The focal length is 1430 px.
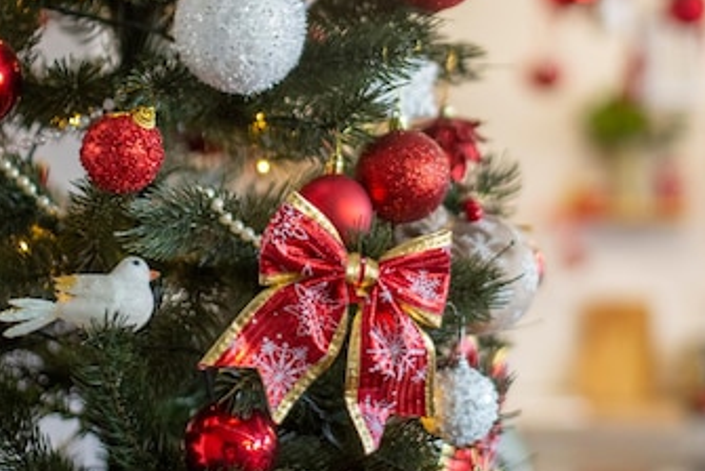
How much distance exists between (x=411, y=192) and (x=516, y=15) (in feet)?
13.9

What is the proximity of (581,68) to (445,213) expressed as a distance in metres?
4.12

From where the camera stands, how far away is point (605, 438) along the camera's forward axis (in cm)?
326

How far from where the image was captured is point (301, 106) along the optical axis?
3.05 ft

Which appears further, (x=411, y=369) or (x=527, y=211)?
(x=527, y=211)

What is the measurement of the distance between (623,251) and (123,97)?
4.33 metres

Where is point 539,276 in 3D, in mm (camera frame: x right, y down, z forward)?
(137, 30, 1043)

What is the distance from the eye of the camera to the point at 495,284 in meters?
0.94

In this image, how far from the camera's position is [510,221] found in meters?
1.10

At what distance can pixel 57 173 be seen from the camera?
1.71m

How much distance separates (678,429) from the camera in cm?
430

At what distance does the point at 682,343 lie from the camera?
16.6 feet

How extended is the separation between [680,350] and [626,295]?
271mm

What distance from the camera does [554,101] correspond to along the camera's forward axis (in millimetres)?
5055

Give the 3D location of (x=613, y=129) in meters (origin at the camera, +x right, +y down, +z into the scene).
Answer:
(0.90, -0.37, 4.91)

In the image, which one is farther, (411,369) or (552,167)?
(552,167)

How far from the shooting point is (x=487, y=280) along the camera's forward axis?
94 centimetres

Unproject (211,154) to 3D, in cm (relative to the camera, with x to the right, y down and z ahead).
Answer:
(-11, -6, 110)

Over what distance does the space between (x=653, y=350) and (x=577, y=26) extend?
117cm

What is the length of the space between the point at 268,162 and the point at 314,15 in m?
0.11
